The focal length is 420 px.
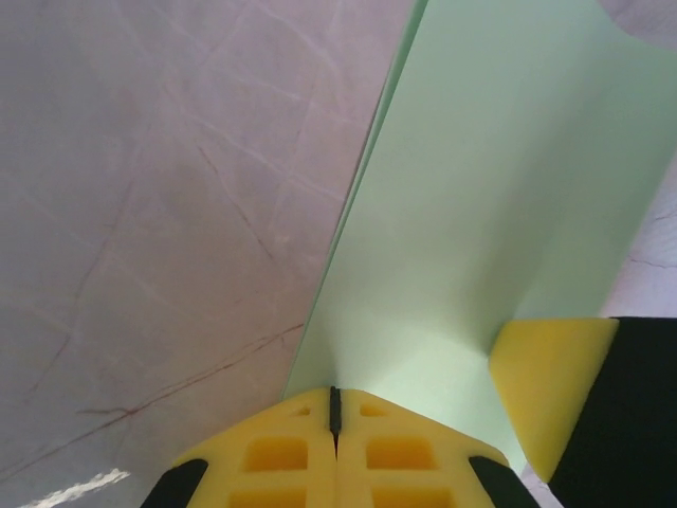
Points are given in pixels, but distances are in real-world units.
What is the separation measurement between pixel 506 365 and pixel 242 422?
2.78 inches

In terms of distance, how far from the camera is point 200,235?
6.3cm

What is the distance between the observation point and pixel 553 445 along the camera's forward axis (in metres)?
0.08

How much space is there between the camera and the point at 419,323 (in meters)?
0.10

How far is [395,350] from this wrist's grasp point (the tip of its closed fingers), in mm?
20

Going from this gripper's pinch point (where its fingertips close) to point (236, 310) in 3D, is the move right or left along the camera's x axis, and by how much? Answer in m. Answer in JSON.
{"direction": "left", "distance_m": 0.017}

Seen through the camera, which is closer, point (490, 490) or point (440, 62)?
point (490, 490)

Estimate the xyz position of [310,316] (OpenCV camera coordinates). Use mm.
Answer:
(-4, 12, 82)

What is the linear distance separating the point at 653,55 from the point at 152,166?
132mm

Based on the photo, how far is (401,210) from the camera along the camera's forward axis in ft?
0.28

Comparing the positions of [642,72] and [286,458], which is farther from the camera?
[642,72]

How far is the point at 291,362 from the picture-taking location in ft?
0.27

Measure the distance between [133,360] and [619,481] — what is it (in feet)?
0.28

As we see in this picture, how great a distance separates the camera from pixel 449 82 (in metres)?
0.08

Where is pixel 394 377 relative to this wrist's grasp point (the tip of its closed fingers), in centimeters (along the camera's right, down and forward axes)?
(1.4, -0.5, 1.0)

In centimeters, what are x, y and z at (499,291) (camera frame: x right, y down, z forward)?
(4.6, 1.0, 11.4)

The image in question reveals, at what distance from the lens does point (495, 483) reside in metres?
0.06

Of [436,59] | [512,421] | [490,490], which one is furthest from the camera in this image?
[512,421]

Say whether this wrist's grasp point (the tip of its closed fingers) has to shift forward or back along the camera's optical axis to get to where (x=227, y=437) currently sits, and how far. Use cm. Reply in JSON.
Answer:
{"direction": "back", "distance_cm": 2.4}

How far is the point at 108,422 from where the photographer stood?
0.07 metres

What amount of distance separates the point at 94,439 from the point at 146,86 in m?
0.06

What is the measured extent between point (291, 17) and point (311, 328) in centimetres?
5.4

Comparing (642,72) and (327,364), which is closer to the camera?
(327,364)

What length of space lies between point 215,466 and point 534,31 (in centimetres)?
10.0

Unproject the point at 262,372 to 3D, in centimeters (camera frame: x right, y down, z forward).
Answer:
(-1.3, 2.3, 8.0)

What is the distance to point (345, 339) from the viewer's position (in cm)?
8.9

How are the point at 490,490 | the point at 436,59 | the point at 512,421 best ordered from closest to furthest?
the point at 490,490 < the point at 436,59 < the point at 512,421
